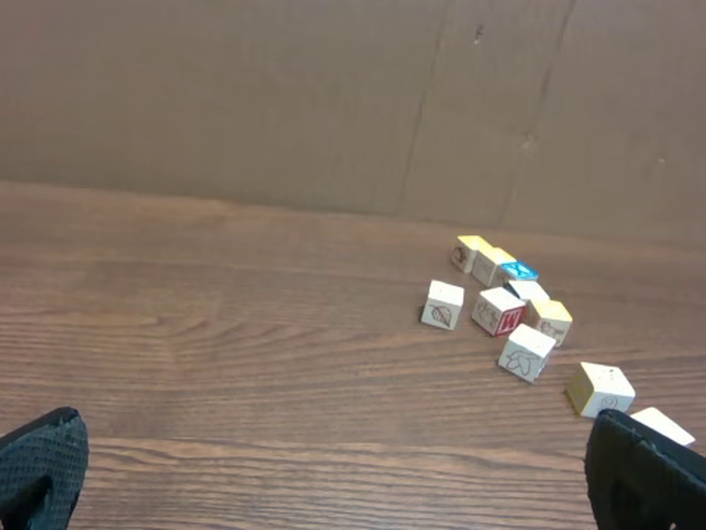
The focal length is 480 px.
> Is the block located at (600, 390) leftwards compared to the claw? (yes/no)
no
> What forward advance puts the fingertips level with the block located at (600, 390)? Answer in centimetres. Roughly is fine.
20 cm ahead.
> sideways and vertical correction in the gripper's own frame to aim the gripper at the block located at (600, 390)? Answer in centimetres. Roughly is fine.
It's 19 cm to the right and 16 cm down.
